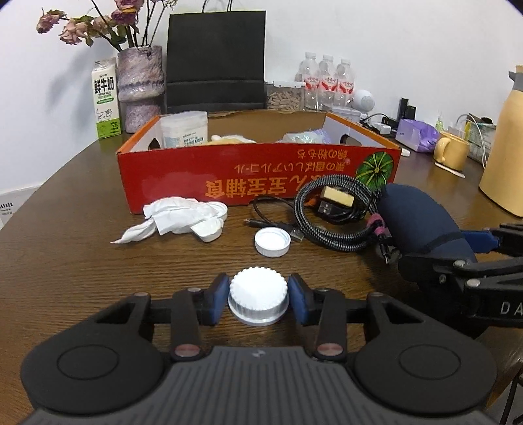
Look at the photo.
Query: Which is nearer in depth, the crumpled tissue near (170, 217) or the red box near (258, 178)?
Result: The crumpled tissue.
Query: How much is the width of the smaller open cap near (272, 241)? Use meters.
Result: ~0.030 m.
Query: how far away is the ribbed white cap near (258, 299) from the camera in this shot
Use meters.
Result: ~0.141 m.
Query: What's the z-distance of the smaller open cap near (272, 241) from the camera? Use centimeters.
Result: ~20.4 cm.
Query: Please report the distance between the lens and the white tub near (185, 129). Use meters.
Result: ~0.294 m.
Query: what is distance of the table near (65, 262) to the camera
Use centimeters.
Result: ~17.7 cm.
